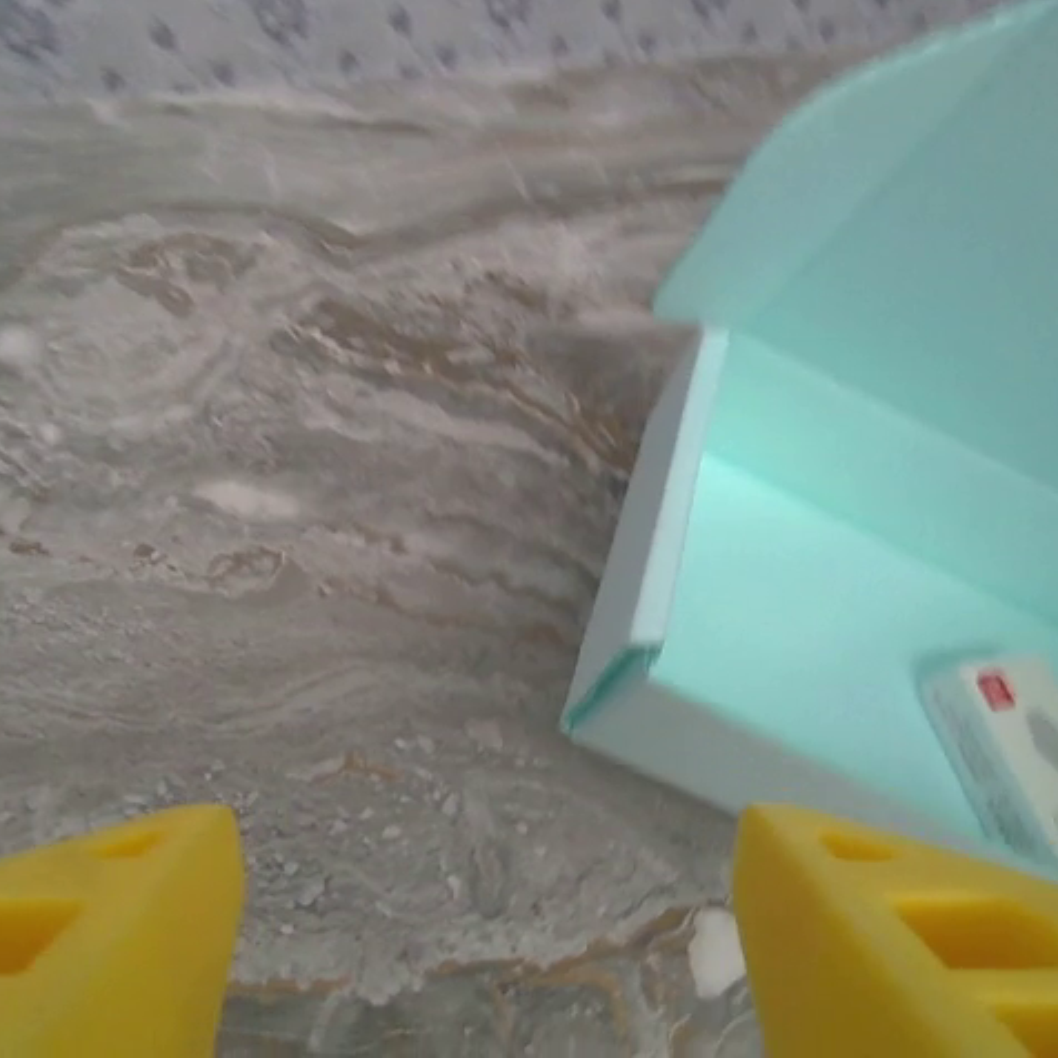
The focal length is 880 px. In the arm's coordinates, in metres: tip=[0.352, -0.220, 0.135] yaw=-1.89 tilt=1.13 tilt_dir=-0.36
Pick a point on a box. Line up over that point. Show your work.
Box: pixel (863, 636)
Where the gripper would land: (441, 1039)
Gap right in the image ≈ 0.110 m
Gap up in the image ≈ 0.093 m
Image right, in the arm's axes = (cos(yaw), sin(yaw)) = (cos(-1.89), sin(-1.89)) = (-0.314, -0.949)
Image up, in the arm's axes = (-sin(yaw), cos(yaw)) = (0.949, -0.314)
Move = gap right * image right + gap up * image up = 0.110 * (-0.314, -0.949) + 0.093 * (0.949, -0.314) = (0.054, -0.134) m
Target = tip + move = (0.352, -0.220) + (0.054, -0.134) = (0.406, -0.354) m
Length of the move = sqrt(0.054^2 + (-0.134)^2) = 0.144 m
Lined up to begin with (within 0.02 m)? 0.144 >= 0.02, so no
